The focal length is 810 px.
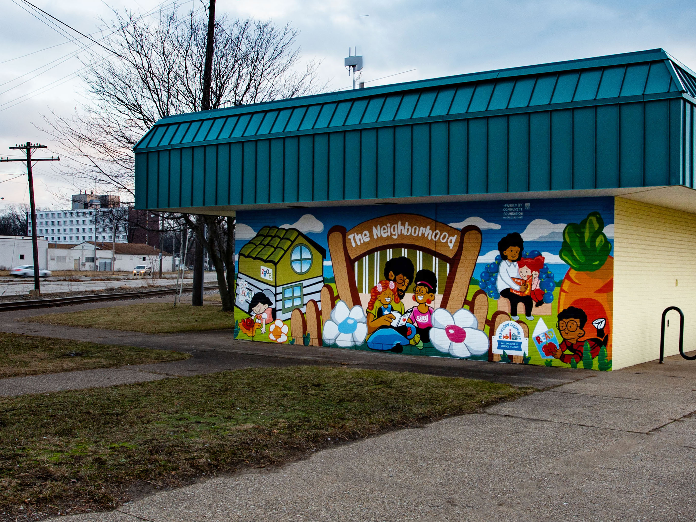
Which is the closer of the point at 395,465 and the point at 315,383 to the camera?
the point at 395,465

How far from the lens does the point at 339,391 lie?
32.2 feet

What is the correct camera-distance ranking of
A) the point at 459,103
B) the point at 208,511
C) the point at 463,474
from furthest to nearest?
the point at 459,103, the point at 463,474, the point at 208,511

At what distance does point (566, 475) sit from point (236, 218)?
11292 millimetres

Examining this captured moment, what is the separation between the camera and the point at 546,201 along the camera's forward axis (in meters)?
12.6

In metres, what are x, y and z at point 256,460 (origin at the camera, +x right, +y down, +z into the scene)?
(-0.73, 1.58, 6.44)

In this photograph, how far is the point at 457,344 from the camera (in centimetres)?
1365

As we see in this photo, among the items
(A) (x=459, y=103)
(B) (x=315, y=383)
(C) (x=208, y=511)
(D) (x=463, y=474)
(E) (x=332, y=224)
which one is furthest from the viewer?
(E) (x=332, y=224)

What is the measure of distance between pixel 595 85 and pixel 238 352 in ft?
24.5

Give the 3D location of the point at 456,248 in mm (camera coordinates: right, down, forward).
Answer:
(1804, -214, 13482)

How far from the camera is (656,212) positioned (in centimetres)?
1377

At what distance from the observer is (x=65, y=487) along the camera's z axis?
5.45 m

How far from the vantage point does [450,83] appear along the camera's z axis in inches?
501

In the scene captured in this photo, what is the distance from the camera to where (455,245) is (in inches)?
531

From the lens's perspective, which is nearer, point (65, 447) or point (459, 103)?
point (65, 447)

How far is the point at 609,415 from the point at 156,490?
16.9ft

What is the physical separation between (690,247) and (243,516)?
42.3 ft

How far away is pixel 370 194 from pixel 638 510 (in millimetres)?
8452

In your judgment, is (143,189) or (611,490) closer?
(611,490)

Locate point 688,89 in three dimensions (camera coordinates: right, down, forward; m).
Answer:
(4.54, -2.30, 10.84)

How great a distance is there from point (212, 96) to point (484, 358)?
16561 mm

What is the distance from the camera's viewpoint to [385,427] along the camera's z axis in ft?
25.7

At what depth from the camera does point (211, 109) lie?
58.2ft
